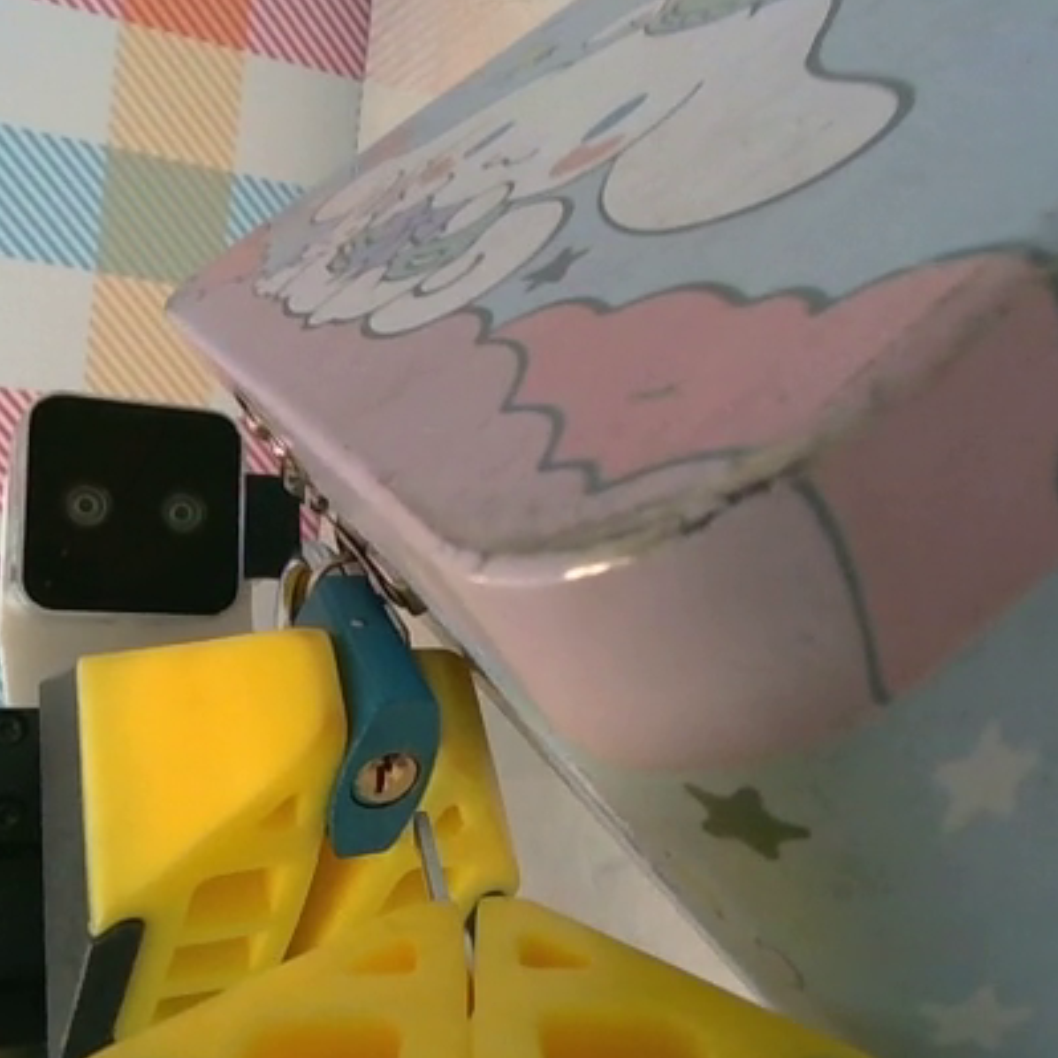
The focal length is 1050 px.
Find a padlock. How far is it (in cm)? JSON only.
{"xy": [372, 722], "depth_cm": 11.3}
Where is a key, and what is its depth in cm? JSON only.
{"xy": [430, 857], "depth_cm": 13.1}
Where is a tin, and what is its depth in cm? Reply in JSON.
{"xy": [940, 454], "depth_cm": 5.1}
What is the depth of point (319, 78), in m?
0.77
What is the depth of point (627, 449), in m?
0.06
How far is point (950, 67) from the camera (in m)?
0.07
